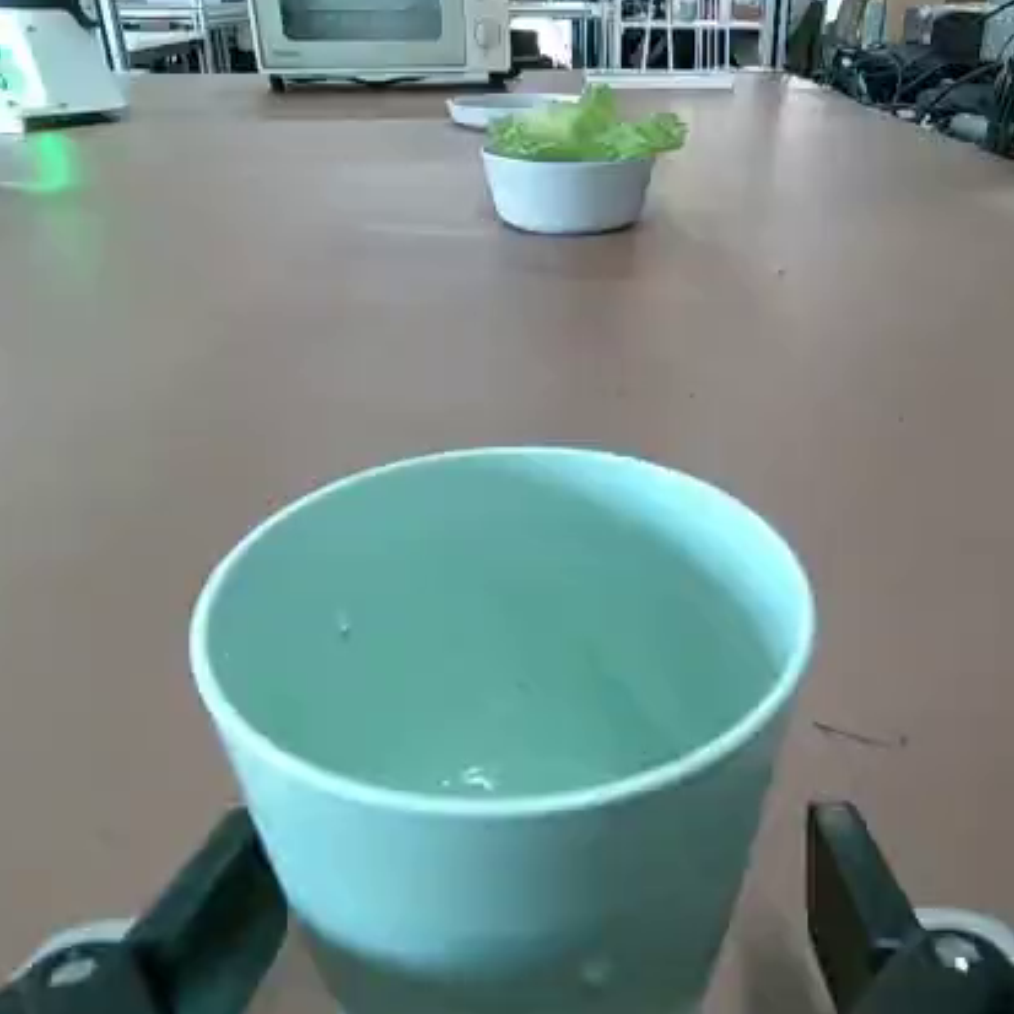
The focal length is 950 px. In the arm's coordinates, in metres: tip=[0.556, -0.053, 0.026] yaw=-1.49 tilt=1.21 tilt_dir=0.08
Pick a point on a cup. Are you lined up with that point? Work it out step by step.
Cup: at (504, 723)
Spot straight below the gripper: (555, 931)
Offset right in the picture ≈ -0.010 m
Offset up in the picture ≈ 0.015 m
Picture right, in the arm's axes = (cos(yaw), sin(yaw)) = (cos(-1.49), sin(-1.49)) = (0.081, -0.997)
Picture up, in the arm's axes = (-sin(yaw), cos(yaw)) = (0.997, 0.081)
Move = offset right × picture right + offset up × picture up = -0.010 × (0.081, -0.997) + 0.015 × (0.997, 0.081) = (0.014, 0.011) m
New position = tip + move = (0.556, -0.053) + (0.014, 0.011) = (0.570, -0.042) m
Length of the move = √(0.014² + 0.011²) = 0.018 m
Lined up (within 0.02 m)? 0.018 < 0.02, so yes
